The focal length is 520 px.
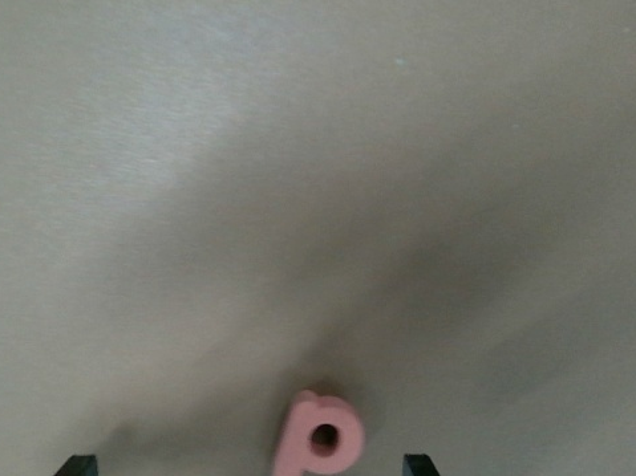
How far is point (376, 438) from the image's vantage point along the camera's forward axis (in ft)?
0.55

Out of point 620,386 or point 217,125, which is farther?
point 620,386

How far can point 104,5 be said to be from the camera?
0.471ft

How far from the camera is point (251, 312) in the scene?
15.8 cm

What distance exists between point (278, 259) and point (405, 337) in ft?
0.16

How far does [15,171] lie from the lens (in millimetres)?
146

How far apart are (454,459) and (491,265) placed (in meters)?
0.07

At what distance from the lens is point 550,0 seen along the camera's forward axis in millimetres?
155

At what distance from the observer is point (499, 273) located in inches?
6.44

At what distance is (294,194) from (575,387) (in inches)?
4.41

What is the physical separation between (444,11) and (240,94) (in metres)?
0.06

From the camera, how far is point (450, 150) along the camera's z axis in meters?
0.16

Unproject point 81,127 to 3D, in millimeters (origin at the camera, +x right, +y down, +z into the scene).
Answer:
(-69, -32, 147)

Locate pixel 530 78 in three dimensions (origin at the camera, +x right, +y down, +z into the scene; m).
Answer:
(0.062, -0.046, 0.157)

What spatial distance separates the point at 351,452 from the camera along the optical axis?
163 millimetres

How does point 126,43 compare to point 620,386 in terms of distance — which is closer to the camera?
point 126,43

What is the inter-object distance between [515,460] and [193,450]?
0.355 feet

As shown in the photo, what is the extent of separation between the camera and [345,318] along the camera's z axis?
16.1 centimetres

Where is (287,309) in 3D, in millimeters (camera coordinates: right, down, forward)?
(-10, 22, 159)

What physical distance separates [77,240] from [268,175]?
61mm
